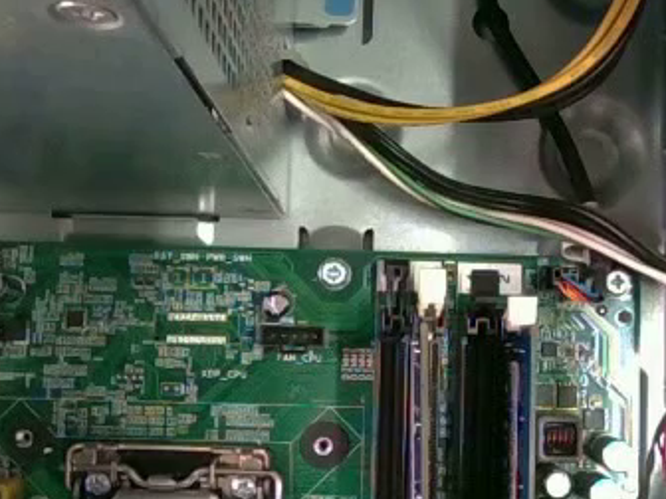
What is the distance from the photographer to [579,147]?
0.21m

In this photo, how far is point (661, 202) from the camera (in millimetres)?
209

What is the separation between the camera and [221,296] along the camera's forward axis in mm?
201

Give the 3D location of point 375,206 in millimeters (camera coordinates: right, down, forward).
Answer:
(12, -11, 212)

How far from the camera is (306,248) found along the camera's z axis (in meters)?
0.20

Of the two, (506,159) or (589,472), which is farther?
(506,159)

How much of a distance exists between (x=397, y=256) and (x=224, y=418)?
60mm

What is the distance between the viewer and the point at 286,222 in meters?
0.21

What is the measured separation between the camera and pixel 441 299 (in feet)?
0.62

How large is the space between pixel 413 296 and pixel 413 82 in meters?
0.06

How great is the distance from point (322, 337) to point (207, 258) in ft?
0.12

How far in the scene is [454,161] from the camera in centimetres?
21.3

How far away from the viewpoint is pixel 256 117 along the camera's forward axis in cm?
15.1

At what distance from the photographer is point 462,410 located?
185 millimetres

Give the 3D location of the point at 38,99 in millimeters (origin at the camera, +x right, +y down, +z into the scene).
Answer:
(-38, -19, 106)

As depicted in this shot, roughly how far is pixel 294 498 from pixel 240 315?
0.156 feet

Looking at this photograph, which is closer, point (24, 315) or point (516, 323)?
point (516, 323)

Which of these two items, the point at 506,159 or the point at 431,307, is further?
the point at 506,159

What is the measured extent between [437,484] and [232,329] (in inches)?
2.50

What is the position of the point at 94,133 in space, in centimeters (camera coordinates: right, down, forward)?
(-3.6, -1.7, 12.3)

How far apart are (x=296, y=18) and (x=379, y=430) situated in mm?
112
